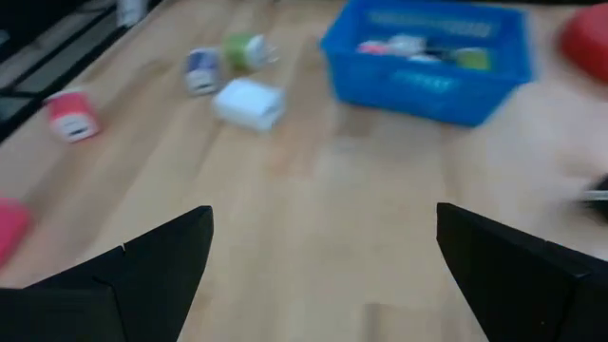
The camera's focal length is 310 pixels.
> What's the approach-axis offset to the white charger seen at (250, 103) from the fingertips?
roughly 0.163m
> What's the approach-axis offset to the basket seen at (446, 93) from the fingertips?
roughly 0.147m
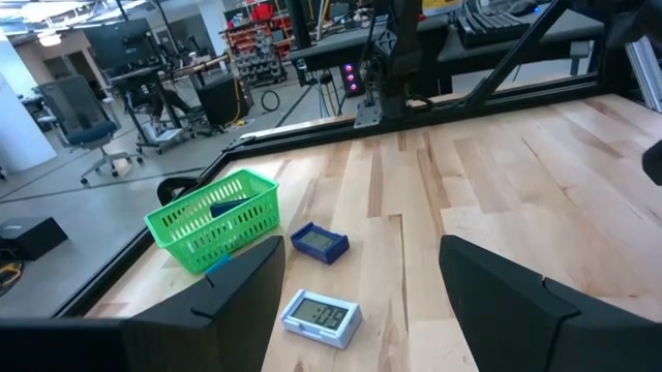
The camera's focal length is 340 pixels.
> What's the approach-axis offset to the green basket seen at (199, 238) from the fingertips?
roughly 0.237m
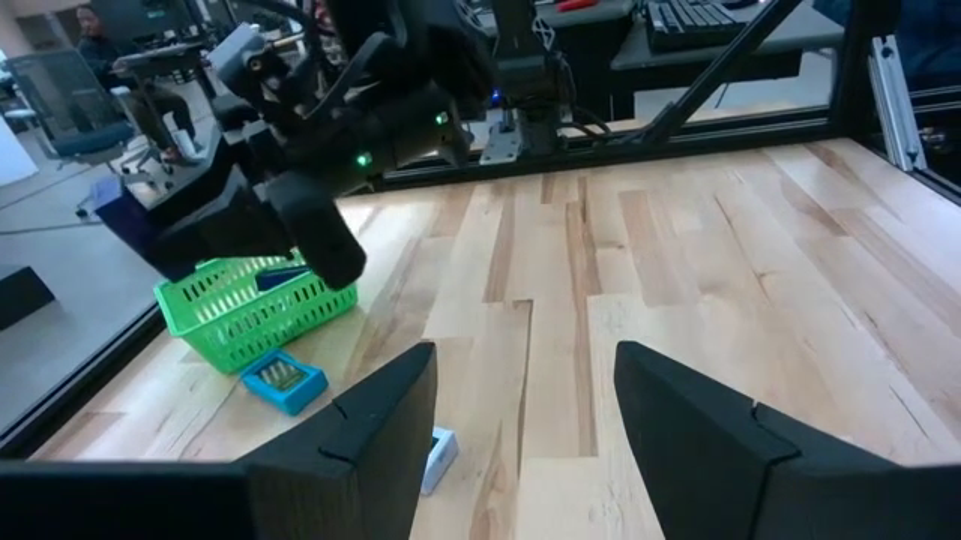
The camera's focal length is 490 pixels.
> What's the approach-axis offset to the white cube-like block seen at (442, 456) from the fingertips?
roughly 0.124m
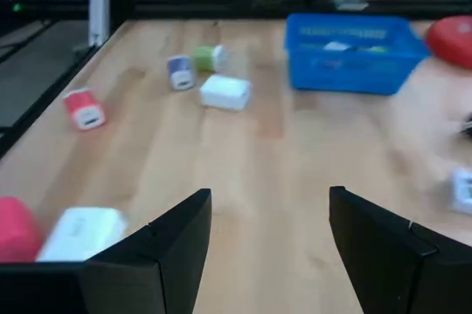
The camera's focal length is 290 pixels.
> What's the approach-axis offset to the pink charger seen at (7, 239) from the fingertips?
roughly 0.054m
